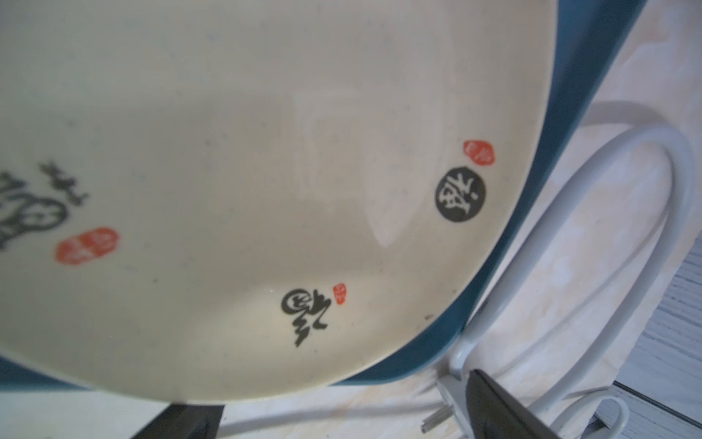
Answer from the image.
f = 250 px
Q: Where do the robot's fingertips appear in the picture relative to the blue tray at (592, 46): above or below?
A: The robot's fingertips appear below the blue tray at (592, 46) in the picture.
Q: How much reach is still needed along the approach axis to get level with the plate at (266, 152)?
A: Roughly 1.5 cm.
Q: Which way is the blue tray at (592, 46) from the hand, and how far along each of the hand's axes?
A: 8.1 cm to the right, 10.2 cm up and 3.6 cm forward to reach the blue tray at (592, 46).
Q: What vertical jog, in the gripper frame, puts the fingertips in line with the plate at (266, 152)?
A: You need 7.3 cm up.
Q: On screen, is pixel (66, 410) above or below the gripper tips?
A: In the image, pixel (66, 410) is below the gripper tips.
